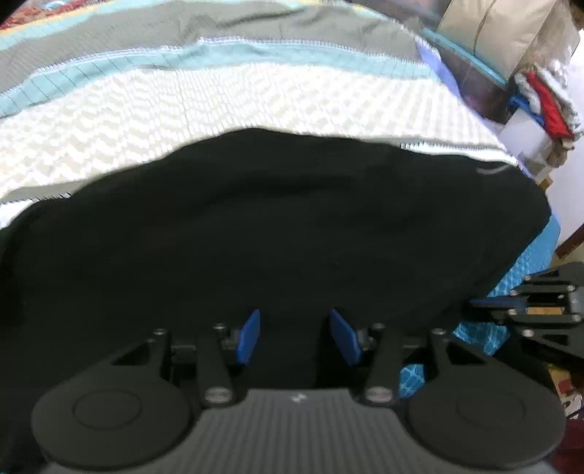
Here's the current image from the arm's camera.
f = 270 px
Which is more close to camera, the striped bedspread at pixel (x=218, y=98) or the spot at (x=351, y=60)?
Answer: the striped bedspread at pixel (x=218, y=98)
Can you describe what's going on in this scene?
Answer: A large black cloth is spread over a bed with a white, grey and pale blue striped cover. A dark gripper with two blue tips is at the bottom of the view, and part of another black robotic arm reaches in from the right. Some beige and red fabric items are visible in the upper right corner.
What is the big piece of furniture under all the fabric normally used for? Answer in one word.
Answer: Sleeping
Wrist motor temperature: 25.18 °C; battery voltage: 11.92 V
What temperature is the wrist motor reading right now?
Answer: The wrist motor is reading 25.18 °C.
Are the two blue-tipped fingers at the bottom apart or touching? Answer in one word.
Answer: Apart
